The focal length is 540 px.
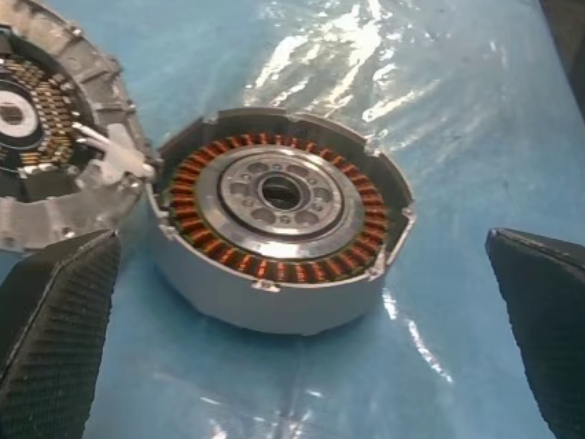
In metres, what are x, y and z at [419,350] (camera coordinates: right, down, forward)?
(0.042, 0.043, 0.184)

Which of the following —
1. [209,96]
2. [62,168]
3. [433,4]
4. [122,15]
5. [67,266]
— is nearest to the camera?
[67,266]

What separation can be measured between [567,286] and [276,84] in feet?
0.782

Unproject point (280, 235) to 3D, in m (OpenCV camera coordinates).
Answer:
(-0.004, 0.005, 0.177)

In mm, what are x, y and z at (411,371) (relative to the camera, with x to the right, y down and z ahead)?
(37, 48, 177)

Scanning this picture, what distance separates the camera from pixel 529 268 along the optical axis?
0.092m

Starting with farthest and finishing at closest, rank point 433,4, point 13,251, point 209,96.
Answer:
point 433,4 → point 209,96 → point 13,251

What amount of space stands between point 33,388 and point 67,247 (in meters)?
0.027

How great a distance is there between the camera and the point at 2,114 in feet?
0.493

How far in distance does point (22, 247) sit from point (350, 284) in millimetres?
94

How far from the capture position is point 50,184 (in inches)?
5.98

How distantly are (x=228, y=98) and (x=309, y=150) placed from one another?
8.2 cm

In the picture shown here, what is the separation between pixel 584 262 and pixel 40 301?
0.077 meters

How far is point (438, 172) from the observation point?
0.266m

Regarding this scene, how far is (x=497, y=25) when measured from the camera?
1.436 ft

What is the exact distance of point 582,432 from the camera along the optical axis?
78mm

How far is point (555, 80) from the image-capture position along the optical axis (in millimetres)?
379

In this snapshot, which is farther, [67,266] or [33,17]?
[33,17]

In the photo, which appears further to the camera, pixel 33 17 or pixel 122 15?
pixel 122 15

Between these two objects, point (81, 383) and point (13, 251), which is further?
point (13, 251)

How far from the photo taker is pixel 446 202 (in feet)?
0.816

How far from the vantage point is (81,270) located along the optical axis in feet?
0.270

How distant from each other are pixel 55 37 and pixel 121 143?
1.66 inches
